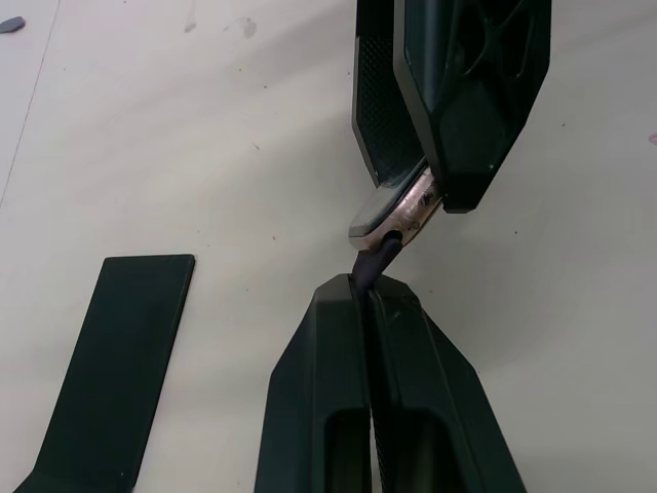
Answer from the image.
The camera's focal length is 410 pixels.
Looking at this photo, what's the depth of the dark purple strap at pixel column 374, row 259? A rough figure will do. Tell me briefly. 9 cm or so.
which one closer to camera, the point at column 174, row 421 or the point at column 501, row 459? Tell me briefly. The nearer one is the point at column 501, row 459.
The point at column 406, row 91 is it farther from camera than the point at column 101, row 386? no
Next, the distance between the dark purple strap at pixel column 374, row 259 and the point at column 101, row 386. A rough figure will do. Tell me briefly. Around 17 cm.
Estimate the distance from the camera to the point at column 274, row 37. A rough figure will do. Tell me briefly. 26 cm or so.
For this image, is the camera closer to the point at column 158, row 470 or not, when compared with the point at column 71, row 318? yes
